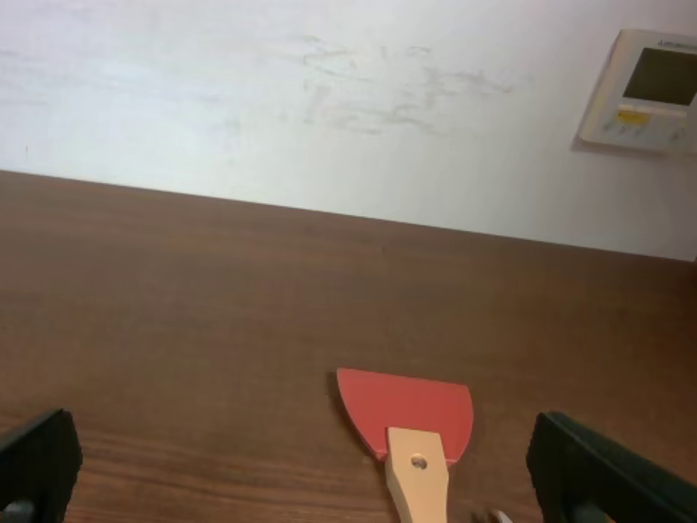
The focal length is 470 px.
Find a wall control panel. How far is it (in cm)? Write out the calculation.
Position in the image: (655, 90)
Edges: (649, 150), (665, 34)
Size in pixels = sqrt((665 - 649)^2 + (150 - 34)^2) = 117 px
True size ≈ 13.2 cm
Depth = focal length * true size / size in pixels = 470 * 13.2 / 117 = 53.0 cm
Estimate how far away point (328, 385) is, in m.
0.353
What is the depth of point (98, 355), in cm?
35.1
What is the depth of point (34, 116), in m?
0.582
